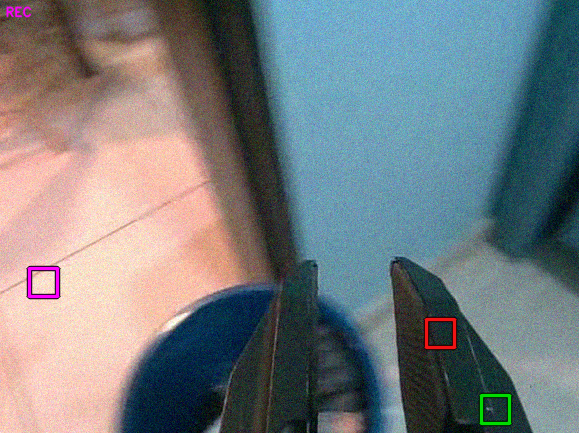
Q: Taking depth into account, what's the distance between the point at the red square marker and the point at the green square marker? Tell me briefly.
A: Approximately 15 millimeters.
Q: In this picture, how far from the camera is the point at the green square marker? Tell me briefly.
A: Roughly 65 millimeters from the viewpoint.
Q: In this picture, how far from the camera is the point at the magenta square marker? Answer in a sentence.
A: That's 1024 millimeters.
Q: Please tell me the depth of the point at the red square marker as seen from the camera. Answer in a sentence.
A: The point at the red square marker sits about 78 millimeters away.
